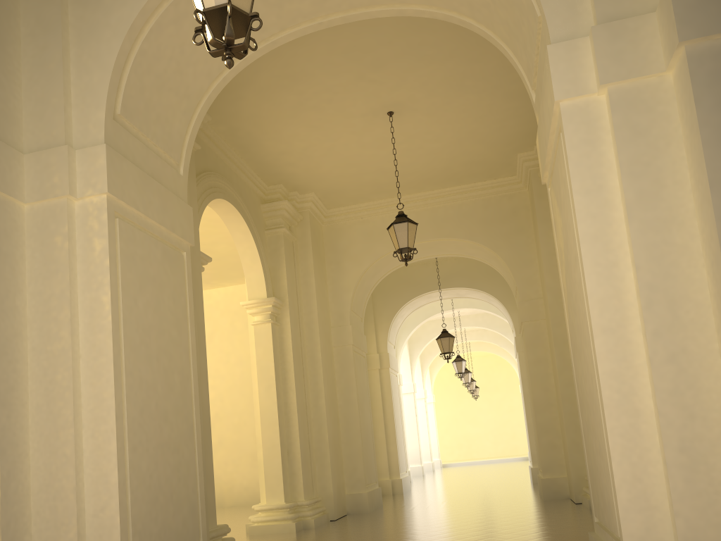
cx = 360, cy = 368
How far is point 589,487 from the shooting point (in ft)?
17.2

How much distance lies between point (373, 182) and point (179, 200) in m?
6.79

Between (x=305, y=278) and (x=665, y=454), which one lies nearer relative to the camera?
(x=665, y=454)

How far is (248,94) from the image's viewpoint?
29.6ft

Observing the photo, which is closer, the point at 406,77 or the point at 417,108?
the point at 406,77

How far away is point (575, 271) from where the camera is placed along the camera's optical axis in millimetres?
4545

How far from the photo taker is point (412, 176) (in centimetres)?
1229

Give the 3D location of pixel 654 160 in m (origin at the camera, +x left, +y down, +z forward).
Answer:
(-1.93, -1.36, 4.04)

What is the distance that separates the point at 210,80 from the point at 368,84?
3424 millimetres

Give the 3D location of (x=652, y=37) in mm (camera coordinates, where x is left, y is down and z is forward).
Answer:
(-1938, -2198, 4094)

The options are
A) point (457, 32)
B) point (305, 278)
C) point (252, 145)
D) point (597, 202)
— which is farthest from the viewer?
point (305, 278)

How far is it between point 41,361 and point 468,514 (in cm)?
794

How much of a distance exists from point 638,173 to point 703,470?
195cm

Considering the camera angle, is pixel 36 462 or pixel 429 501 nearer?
pixel 36 462

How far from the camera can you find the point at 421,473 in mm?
26063

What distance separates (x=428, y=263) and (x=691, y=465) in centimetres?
1441

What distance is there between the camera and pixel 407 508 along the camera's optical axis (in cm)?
1309

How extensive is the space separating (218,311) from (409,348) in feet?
33.4

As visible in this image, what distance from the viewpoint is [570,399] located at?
11228 millimetres

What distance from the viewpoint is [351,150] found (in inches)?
433

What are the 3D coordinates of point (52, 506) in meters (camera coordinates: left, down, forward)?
(2.38, 1.07, 4.77)

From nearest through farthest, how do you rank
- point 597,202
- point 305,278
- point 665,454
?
point 665,454 < point 597,202 < point 305,278

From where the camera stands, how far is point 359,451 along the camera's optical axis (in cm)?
1303
